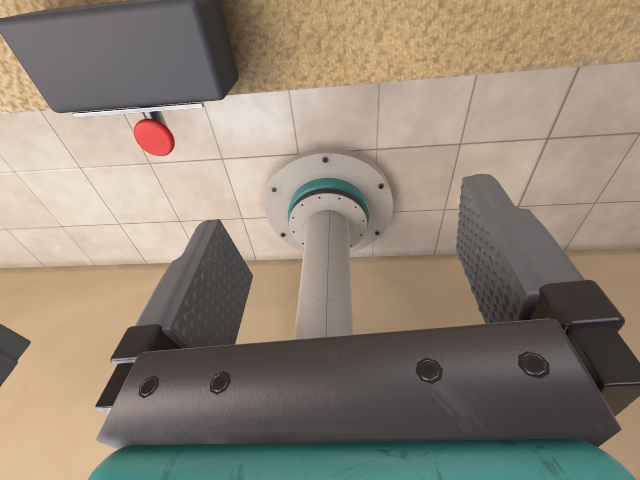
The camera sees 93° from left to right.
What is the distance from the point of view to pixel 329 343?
0.218ft

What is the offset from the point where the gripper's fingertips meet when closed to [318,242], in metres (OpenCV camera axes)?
(-0.014, 0.011, 0.916)

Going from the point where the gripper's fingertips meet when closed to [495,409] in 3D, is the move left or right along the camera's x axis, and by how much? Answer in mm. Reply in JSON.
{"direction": "right", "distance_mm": 20}

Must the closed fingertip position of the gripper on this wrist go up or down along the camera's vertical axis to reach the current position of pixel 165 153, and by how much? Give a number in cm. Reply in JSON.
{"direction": "up", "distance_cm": 8.1}

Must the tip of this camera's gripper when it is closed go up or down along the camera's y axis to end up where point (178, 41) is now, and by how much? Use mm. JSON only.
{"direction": "up", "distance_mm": 146}

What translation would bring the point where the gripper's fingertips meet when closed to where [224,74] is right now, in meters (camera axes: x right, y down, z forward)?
(-0.089, -0.137, 0.127)

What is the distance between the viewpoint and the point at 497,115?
104.2 centimetres

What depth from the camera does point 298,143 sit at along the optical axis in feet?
3.74

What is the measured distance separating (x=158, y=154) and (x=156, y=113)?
3.7 centimetres

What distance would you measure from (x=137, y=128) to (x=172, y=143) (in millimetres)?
31

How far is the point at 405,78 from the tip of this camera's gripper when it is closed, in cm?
23.6

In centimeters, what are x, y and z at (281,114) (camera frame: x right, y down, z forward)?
(-13.5, -43.9, 107.0)

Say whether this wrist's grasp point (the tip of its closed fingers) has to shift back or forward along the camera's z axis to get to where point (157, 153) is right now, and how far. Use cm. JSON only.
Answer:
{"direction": "forward", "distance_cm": 16.5}

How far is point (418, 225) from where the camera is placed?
1387mm

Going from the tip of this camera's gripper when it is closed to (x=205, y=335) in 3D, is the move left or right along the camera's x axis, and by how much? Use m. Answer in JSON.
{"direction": "left", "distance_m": 0.048}

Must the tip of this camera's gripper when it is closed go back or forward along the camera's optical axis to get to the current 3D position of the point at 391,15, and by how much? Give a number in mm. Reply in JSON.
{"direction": "forward", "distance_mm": 130}

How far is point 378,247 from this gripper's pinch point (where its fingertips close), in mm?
1390

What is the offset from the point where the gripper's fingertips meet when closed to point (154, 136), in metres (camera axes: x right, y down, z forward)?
(-0.162, -0.093, 0.153)

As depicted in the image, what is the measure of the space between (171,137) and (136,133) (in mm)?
31

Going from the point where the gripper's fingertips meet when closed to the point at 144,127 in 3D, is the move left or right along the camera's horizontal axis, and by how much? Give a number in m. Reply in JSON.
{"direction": "left", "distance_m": 0.168}
